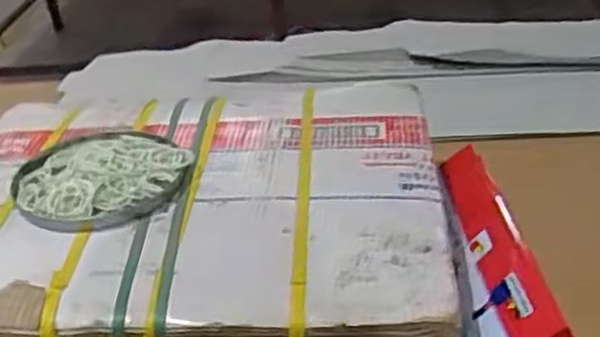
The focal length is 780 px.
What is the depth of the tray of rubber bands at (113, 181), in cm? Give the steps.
Endpoints: (10, 195), (194, 158)
Real size: about 18.4 cm
Apparent size = sqrt((194 - 10)^2 + (195 - 158)^2) = 188 px
Distance from the camera = focal length * real size / apparent size = 780 * 18.4 / 188 = 76.3 cm
